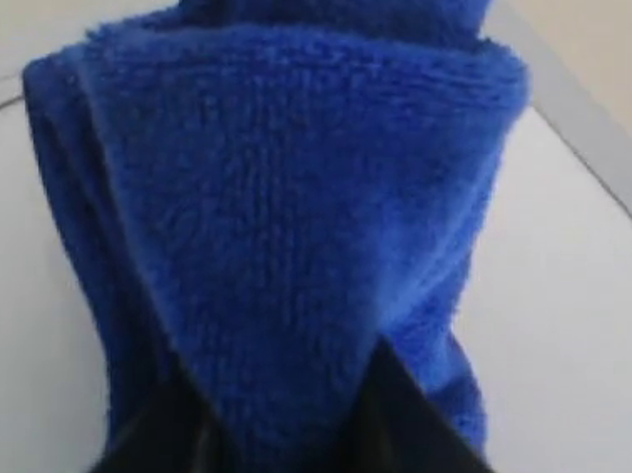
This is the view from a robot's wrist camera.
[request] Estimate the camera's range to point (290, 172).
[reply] ~8.7 cm
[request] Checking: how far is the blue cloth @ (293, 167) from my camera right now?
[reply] ~8.7 cm
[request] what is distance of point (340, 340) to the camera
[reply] ~9.0 cm
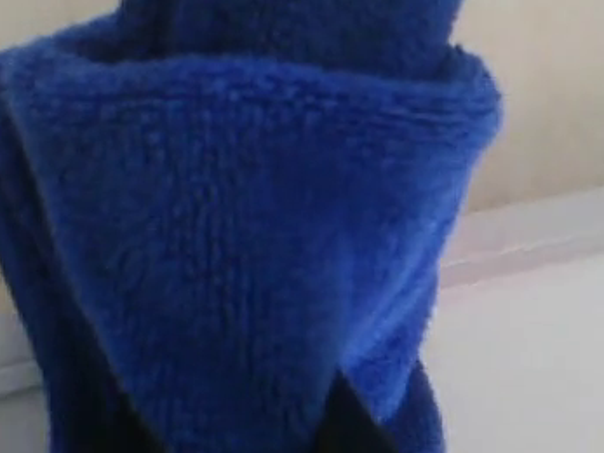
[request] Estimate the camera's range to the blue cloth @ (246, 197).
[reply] ~8.5 cm
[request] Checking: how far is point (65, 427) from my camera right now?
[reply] ~10.3 cm
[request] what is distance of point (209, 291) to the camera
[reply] ~8.5 cm
